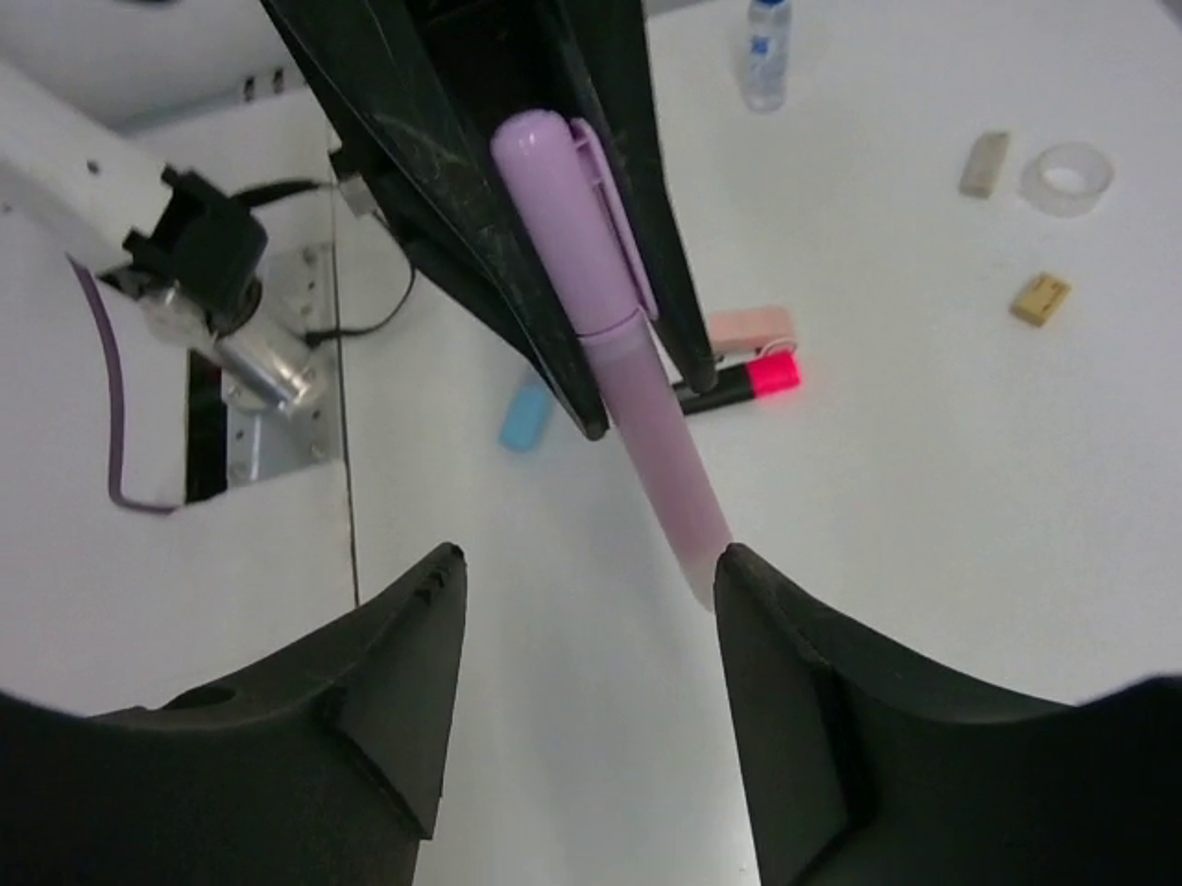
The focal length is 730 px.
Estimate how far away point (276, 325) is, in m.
0.502
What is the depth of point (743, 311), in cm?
47.9
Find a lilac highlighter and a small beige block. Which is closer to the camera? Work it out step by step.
Lilac highlighter: pixel (551, 161), depth ~ 12.7 cm
Small beige block: pixel (1040, 299), depth ~ 47.1 cm
Compare the depths: 12.7 < 47.1
Closer to the camera: lilac highlighter
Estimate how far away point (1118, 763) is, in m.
0.040
